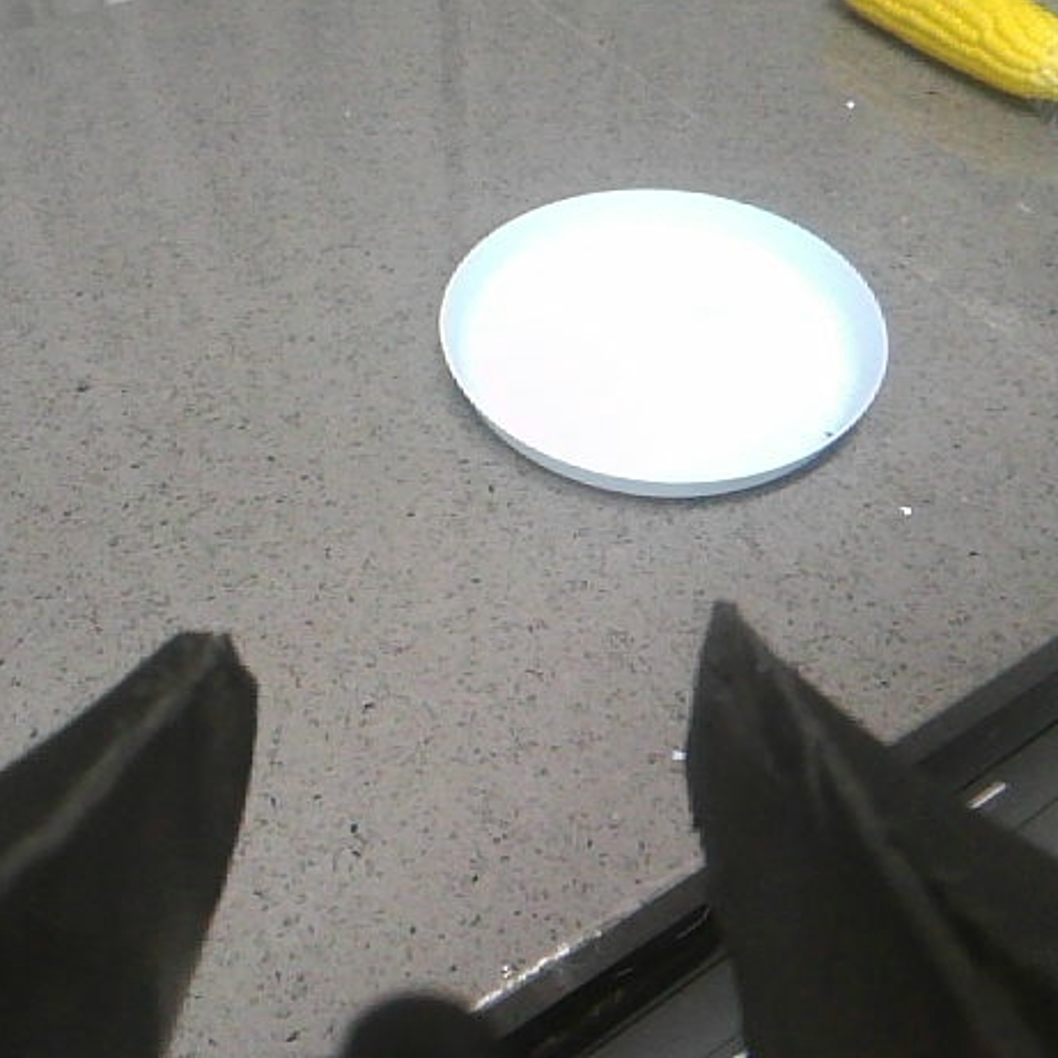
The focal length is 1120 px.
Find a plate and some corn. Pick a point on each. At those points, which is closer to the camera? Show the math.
Plate: pixel (657, 340), depth ≈ 47.9 cm
Corn: pixel (937, 3), depth ≈ 62.3 cm
Comparison: 47.9 < 62.3
Answer: plate
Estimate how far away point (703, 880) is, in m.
0.326
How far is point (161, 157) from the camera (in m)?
0.595
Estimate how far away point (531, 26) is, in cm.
68.0
